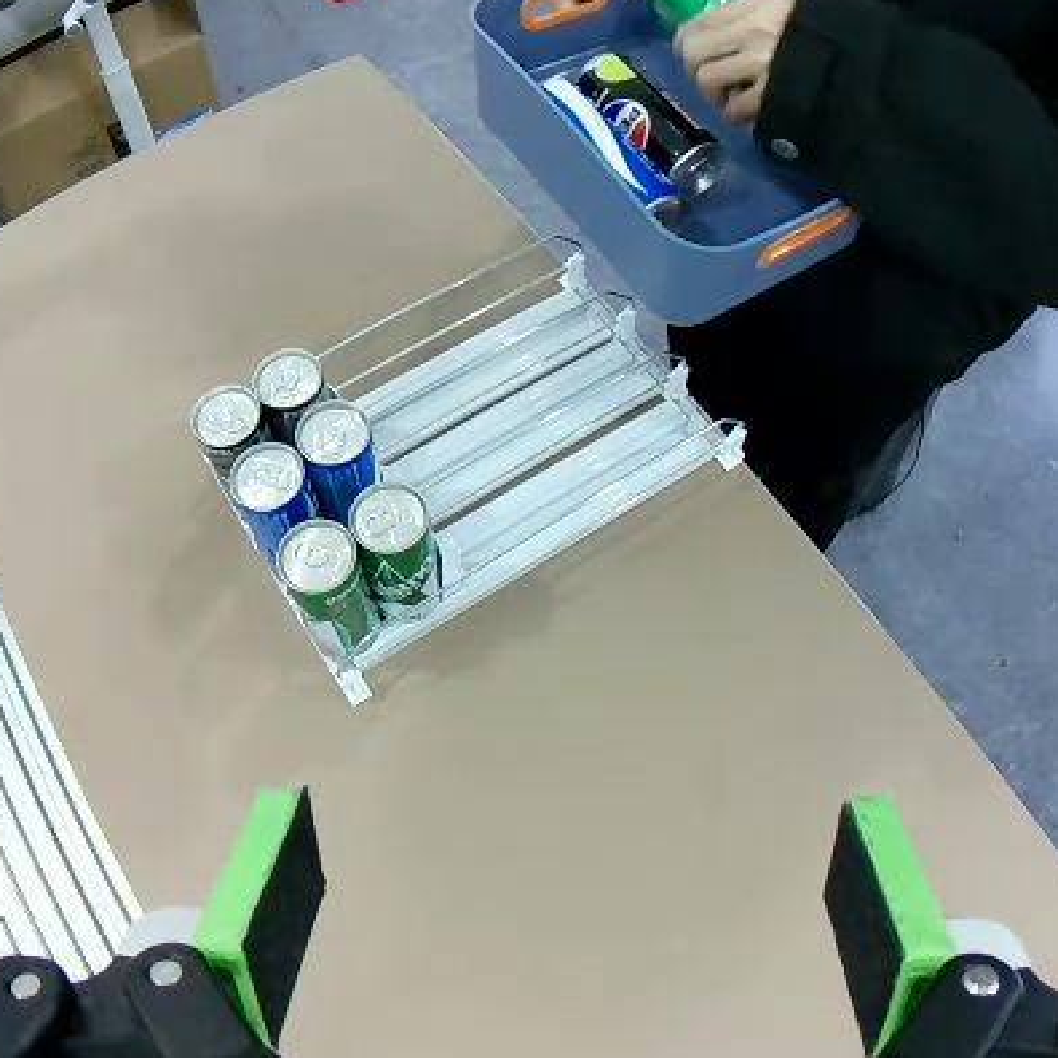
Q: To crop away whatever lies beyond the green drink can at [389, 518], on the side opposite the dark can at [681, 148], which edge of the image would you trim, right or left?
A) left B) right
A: A
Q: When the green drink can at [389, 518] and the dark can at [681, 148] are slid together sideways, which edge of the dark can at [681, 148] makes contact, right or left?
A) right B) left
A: B
